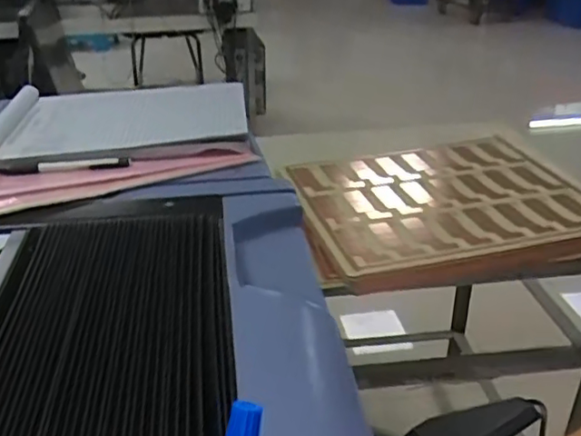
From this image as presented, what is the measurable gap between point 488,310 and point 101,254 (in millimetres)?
1374

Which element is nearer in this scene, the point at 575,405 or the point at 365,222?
the point at 365,222

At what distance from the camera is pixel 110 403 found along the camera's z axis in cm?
36.4

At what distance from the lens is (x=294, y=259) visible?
55.0 cm

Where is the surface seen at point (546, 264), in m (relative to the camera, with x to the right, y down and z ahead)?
(0.361, 0.066, 0.870)

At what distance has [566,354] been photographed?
1.02 m

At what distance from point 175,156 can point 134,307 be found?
233mm

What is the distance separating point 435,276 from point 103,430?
0.57 meters

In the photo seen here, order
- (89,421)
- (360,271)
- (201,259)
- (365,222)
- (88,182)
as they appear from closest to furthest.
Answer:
(89,421), (201,259), (88,182), (360,271), (365,222)

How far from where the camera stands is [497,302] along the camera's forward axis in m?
1.66

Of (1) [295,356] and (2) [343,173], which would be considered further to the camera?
(2) [343,173]

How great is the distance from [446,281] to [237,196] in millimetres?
400

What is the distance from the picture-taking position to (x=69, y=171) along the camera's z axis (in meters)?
0.62

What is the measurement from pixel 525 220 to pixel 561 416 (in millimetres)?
388

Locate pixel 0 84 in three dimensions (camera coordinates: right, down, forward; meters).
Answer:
(-1.234, -0.566, 2.503)

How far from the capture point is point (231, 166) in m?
0.63

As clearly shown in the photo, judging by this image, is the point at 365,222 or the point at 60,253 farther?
the point at 365,222

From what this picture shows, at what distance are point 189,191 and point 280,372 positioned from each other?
9.20 inches

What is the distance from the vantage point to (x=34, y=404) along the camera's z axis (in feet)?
1.20

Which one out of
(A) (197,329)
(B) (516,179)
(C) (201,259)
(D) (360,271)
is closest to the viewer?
(A) (197,329)

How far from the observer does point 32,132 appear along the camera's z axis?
69.3 cm

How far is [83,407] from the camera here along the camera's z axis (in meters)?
0.36

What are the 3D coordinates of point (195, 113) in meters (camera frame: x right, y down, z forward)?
(-0.121, -0.133, 0.760)
